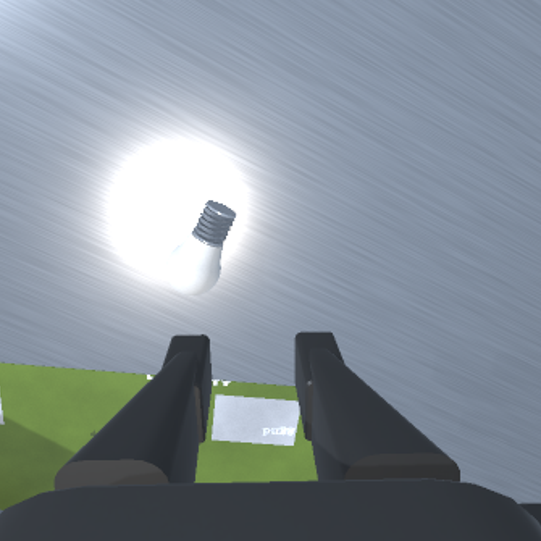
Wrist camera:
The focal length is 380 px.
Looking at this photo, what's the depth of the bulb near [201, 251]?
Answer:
17.6 cm.
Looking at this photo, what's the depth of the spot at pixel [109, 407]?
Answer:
24.1 cm.
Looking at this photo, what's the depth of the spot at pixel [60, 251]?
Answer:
19.5 cm.
